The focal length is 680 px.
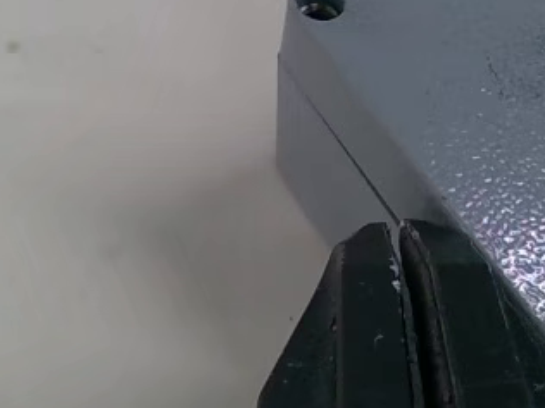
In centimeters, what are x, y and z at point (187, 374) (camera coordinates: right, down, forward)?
(-1.6, 3.3, 13.3)

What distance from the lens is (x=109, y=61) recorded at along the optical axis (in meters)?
0.164

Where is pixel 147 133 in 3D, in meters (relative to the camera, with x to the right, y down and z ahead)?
(-0.028, -0.016, 0.156)

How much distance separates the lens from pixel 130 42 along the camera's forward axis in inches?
6.56

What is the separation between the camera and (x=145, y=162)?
0.499 ft

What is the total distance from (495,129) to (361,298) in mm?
35

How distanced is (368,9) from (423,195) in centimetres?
3.1

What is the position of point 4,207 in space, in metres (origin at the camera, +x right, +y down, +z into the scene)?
(-0.056, 0.001, 0.147)

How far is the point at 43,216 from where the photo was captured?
0.480 feet

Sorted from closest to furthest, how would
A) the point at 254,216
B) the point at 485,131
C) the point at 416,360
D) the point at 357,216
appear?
1. the point at 416,360
2. the point at 485,131
3. the point at 357,216
4. the point at 254,216

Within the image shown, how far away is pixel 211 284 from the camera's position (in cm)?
14.0

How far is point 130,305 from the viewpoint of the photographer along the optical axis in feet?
0.454

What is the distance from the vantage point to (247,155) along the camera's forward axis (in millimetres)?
154

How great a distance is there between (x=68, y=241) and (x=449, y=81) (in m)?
0.086

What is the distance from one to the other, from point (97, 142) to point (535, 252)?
101mm

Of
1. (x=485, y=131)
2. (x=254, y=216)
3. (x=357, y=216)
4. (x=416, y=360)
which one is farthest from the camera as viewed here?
(x=254, y=216)

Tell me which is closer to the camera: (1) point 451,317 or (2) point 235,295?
(1) point 451,317

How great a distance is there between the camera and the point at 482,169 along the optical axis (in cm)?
9.2

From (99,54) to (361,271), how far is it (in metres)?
0.105

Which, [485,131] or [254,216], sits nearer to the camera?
[485,131]

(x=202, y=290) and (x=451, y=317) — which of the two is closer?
(x=451, y=317)

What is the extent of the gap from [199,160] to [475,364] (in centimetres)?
9.9

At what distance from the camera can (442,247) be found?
88 mm
